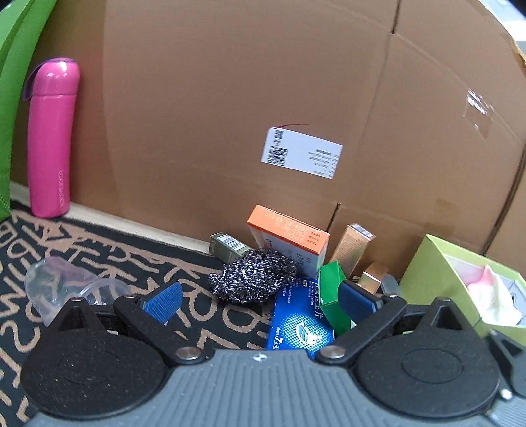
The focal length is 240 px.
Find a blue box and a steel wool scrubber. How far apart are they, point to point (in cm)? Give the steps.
Blue box: at (300, 321), depth ~ 19.1 cm
Steel wool scrubber: at (252, 280), depth ~ 19.9 cm
Gap across the image ~ 5.3 cm
Depth gap = 19.9 - 19.1 = 0.8 cm
Distance = sqrt(gap across the image**2 + depth gap**2) = sqrt(5.3**2 + 0.8**2) = 5.4 cm
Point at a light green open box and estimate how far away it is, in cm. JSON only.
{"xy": [461, 289], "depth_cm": 17.9}
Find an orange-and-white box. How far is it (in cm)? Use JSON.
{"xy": [289, 242], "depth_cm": 18.0}
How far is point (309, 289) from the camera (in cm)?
22.7
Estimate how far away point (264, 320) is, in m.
0.20
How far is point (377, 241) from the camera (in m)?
0.29
